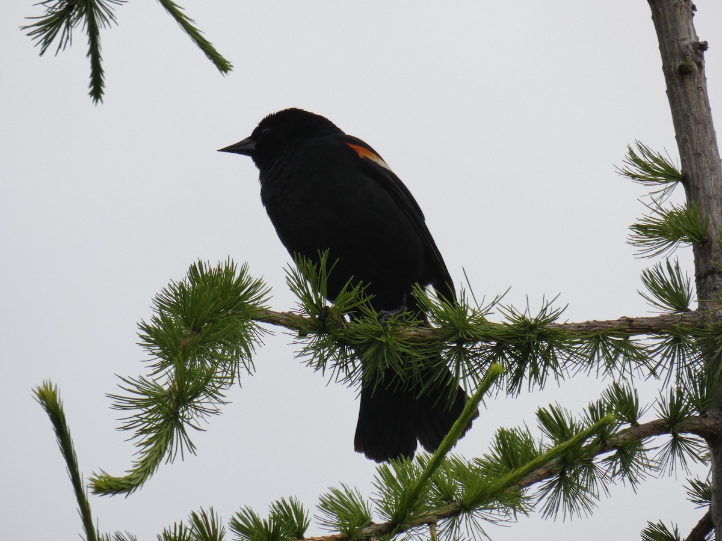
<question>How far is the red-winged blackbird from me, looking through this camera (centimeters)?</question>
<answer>about 57.0 cm</answer>
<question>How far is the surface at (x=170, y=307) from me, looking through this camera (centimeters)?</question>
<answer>about 39.5 cm</answer>
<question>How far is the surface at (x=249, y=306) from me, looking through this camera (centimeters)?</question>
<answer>about 41.4 cm</answer>
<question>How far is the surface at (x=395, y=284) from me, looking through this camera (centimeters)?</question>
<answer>about 59.5 cm</answer>
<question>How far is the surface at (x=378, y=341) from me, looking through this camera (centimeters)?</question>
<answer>about 42.3 cm</answer>
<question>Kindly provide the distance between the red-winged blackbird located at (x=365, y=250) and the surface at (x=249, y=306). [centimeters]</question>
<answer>about 16.6 cm</answer>
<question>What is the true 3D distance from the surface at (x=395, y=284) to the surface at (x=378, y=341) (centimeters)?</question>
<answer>about 17.4 cm</answer>
